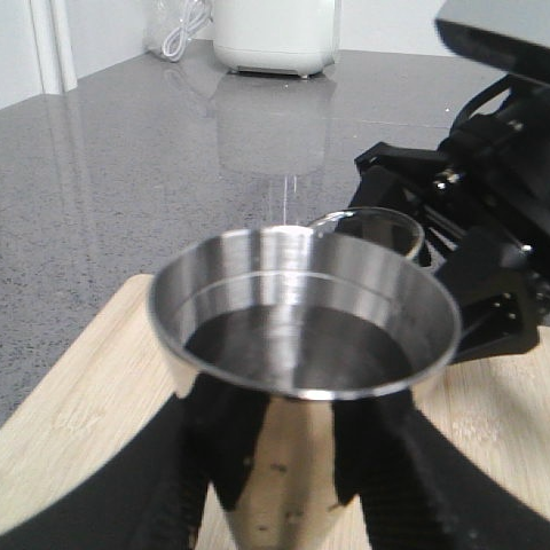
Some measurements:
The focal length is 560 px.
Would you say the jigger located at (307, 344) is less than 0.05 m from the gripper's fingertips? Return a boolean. true
